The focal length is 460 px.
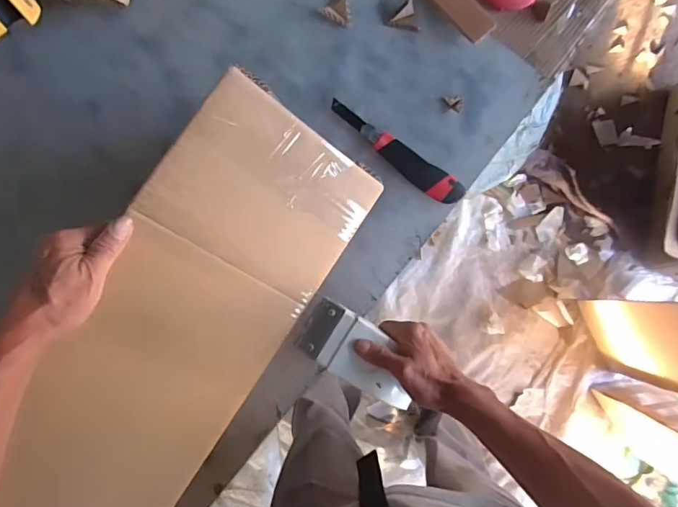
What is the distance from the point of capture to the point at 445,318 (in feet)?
4.340

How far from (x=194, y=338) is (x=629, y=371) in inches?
45.90

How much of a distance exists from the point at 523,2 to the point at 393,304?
0.869 m

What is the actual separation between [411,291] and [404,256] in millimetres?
725

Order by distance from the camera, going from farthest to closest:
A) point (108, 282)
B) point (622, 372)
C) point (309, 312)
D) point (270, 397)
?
point (622, 372), point (270, 397), point (309, 312), point (108, 282)

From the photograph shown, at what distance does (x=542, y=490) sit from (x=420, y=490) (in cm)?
15.8

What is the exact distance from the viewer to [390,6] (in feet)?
2.032

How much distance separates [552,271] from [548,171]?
0.975 feet

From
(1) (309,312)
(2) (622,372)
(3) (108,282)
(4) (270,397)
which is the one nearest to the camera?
(3) (108,282)

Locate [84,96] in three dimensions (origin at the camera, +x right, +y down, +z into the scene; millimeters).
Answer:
(-362, -228, 653)

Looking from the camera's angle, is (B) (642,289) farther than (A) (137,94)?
Yes

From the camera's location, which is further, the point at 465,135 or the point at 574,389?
the point at 574,389

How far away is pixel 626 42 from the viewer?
1373 millimetres

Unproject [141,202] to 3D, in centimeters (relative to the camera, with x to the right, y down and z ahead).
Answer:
(-18.2, -5.0, 42.9)

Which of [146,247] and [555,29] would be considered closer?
[146,247]

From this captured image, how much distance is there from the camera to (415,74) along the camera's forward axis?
24.65 inches

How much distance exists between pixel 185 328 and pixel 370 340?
20.1 cm

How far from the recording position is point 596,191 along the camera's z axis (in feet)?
4.535

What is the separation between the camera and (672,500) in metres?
1.240

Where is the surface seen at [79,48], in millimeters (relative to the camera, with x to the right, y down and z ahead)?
(-371, -297, 650)

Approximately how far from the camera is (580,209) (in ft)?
4.349

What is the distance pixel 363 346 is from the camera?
513 mm

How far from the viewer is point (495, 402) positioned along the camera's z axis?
477 millimetres
